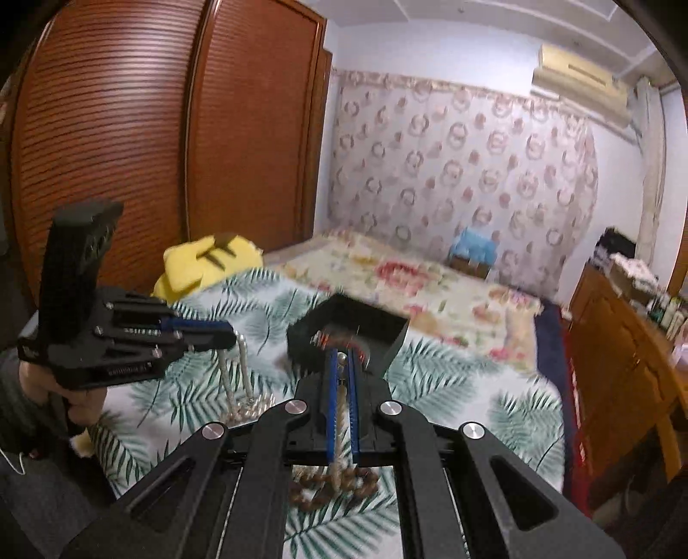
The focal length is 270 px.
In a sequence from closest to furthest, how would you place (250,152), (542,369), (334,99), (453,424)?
1. (453,424)
2. (542,369)
3. (250,152)
4. (334,99)

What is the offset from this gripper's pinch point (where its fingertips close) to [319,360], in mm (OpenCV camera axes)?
(-30, 50, 189)

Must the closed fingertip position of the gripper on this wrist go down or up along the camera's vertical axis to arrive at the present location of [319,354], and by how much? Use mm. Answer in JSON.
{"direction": "down", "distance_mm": 41}

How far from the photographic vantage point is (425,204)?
200.5cm

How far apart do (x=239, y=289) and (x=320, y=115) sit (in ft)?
6.573

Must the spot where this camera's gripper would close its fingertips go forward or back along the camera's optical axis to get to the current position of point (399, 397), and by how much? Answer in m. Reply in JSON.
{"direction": "forward", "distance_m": 0.186}

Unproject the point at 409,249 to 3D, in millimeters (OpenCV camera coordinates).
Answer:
(575, -354, 2220)

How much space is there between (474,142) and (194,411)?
2203 millimetres

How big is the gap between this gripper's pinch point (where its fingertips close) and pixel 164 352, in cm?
11.6

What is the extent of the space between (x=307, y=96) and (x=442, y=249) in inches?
61.32

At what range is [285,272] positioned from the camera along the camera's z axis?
1.081m

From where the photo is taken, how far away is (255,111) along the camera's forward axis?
0.920 m

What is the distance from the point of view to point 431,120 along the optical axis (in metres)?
1.694

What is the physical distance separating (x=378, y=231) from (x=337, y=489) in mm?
2235

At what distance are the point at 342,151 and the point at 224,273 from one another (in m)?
1.857

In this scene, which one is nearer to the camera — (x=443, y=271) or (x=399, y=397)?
(x=399, y=397)

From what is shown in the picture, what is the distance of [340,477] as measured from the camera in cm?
21.0

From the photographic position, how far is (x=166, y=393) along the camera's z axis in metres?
0.268

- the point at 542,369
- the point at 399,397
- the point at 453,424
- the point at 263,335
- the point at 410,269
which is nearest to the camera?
the point at 453,424

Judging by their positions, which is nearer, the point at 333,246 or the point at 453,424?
the point at 453,424

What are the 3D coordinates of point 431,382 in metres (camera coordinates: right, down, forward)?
(0.124, 0.128, 0.340)

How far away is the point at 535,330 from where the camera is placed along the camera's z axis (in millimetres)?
958

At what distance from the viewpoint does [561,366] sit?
0.739 m

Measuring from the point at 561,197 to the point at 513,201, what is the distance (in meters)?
0.420

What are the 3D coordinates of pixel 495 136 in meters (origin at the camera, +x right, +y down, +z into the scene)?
(1.150, -1.163, 1.505)

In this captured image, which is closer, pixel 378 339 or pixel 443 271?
pixel 378 339

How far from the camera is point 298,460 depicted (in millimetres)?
64
